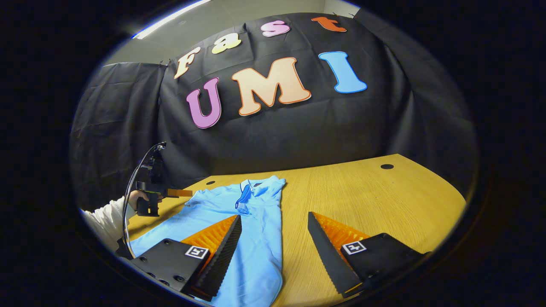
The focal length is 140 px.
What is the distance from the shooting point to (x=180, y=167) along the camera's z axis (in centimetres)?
81.1

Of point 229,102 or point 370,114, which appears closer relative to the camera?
point 370,114

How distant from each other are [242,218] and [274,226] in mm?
96

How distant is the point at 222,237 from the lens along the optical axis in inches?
3.43

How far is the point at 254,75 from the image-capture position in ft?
1.932

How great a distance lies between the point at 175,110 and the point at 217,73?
423 millimetres

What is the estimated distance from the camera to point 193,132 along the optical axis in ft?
2.385

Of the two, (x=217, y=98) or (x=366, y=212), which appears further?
(x=217, y=98)

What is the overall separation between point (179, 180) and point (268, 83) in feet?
3.148

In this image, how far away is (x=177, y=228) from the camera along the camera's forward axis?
0.256m

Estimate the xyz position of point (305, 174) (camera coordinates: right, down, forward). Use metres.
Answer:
(0.133, 0.080, 0.553)

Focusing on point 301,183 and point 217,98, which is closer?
point 301,183

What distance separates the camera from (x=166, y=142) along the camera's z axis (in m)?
0.809

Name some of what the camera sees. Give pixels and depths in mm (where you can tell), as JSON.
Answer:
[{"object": "shirt", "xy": [251, 221], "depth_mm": 290}, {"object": "white sleeve", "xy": [104, 218]}]

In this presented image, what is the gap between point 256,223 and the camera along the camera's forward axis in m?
0.277

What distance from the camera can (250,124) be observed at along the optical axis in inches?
25.66

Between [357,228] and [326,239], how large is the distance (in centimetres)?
17.7

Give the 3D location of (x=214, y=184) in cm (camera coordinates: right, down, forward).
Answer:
(-30.3, 15.7, 64.0)
